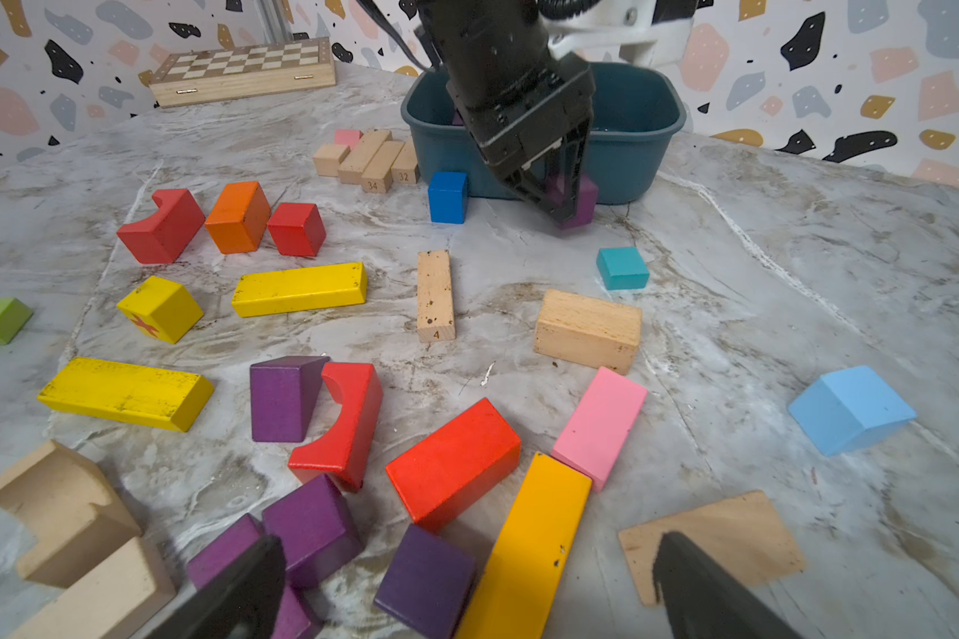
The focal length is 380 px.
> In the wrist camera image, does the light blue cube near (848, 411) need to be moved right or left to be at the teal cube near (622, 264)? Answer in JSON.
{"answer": "left"}
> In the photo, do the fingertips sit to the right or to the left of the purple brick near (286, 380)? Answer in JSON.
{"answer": "right"}
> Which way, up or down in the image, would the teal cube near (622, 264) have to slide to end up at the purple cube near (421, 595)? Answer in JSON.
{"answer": "down"}
